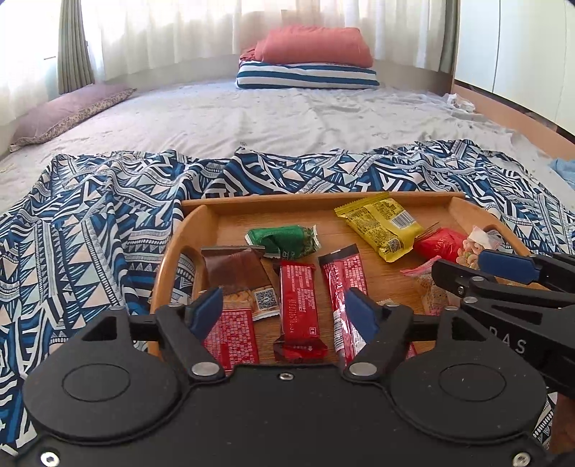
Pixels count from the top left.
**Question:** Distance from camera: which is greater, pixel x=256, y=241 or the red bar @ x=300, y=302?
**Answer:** It would be pixel x=256, y=241.

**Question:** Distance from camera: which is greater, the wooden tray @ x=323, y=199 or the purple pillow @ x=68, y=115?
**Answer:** It would be the purple pillow.

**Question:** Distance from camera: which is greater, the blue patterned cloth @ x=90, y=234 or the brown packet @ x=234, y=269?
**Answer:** It would be the blue patterned cloth.

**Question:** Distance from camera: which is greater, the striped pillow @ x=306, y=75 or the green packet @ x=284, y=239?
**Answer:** It would be the striped pillow.

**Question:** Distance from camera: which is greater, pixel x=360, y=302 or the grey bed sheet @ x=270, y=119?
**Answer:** It would be the grey bed sheet @ x=270, y=119.

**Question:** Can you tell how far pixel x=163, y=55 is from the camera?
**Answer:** About 117.4 centimeters.

